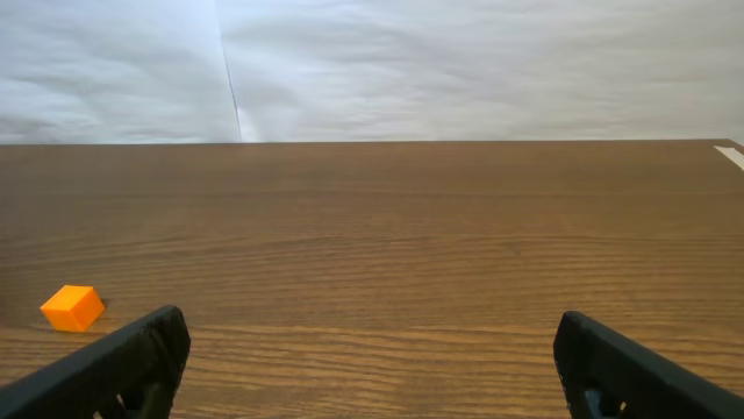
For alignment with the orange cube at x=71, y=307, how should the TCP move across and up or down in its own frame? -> 9.6 inches to the left, 5.4 inches down
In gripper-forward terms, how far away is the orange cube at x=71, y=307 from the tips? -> 6.1 inches
